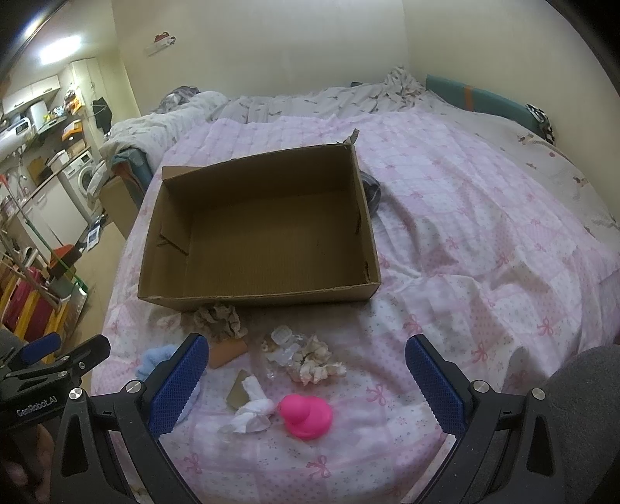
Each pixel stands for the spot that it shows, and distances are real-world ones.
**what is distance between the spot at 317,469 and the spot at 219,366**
Just about 0.162 meters.

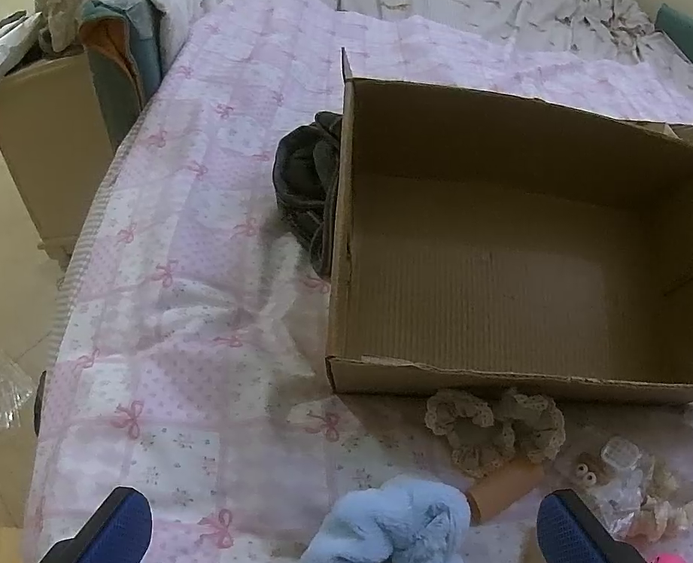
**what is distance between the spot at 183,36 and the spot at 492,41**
Just about 0.644 meters.

